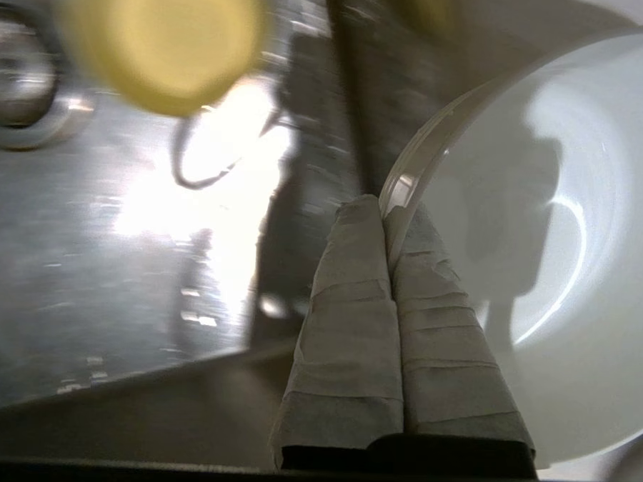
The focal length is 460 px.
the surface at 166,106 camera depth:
35 cm
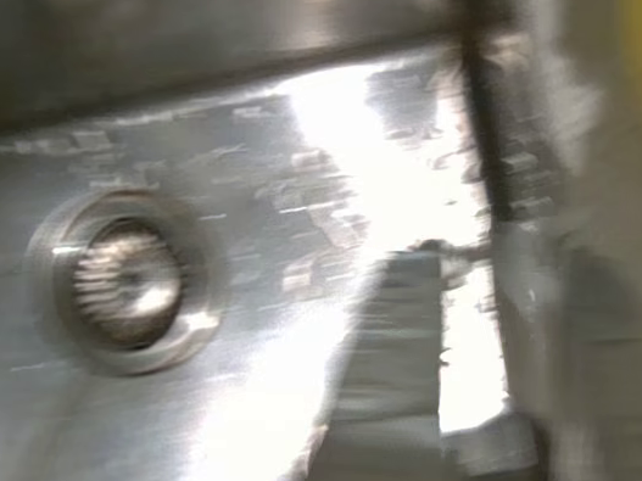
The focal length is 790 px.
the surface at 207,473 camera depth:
50 cm
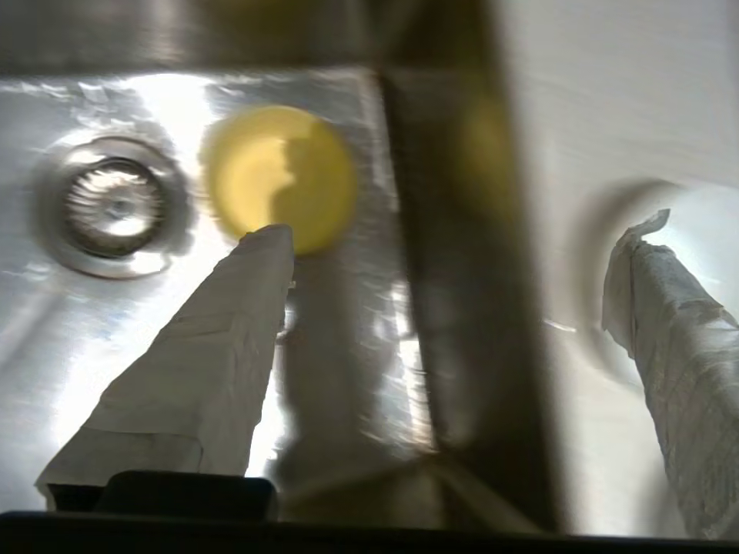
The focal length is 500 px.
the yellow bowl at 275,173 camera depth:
45 cm
